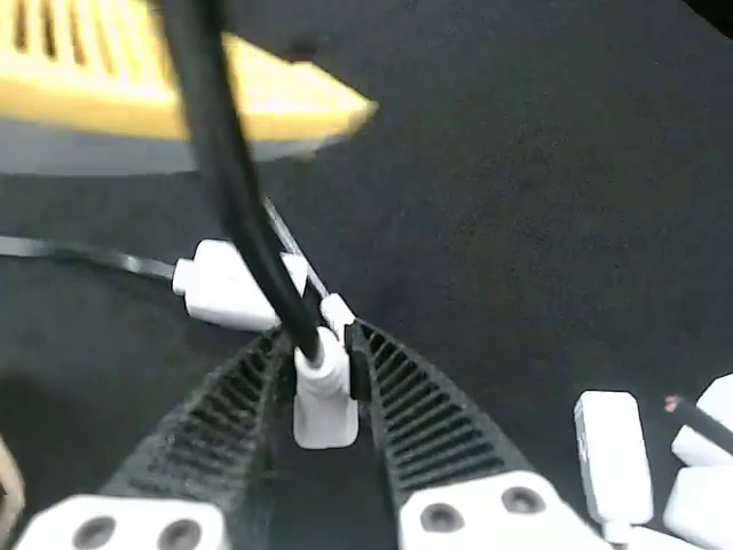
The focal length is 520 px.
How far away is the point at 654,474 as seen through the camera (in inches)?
9.23

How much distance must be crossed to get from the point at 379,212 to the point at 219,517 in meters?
0.214

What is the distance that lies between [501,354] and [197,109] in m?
0.216

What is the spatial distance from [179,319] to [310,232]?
7.6cm

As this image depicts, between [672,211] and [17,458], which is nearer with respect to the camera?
[17,458]

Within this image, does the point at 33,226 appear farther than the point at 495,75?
No

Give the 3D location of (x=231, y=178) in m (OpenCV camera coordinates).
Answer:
(-0.017, -0.011, 0.067)

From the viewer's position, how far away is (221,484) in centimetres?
8.2

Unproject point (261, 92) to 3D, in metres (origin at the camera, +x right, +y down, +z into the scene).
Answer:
(-0.017, -0.031, 0.093)

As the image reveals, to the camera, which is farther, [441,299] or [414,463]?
[441,299]

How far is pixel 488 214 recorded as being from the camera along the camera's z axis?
0.284 meters

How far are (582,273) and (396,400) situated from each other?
20.6cm

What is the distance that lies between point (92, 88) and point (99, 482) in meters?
0.184

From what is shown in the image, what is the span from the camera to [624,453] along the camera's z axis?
213 millimetres

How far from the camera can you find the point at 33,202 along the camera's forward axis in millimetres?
253

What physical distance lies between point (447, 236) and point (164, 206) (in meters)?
0.145

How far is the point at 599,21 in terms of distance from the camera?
0.366 m

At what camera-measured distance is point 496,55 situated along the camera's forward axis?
33.8 centimetres

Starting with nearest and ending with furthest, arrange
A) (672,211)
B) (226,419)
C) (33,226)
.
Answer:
(226,419) → (33,226) → (672,211)

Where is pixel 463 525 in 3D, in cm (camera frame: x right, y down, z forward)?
(1.5, 3.6, 7.4)

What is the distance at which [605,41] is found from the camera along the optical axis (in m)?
0.357

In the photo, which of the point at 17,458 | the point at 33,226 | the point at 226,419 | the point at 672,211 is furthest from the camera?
the point at 672,211

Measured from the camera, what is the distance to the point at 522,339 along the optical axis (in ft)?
0.837
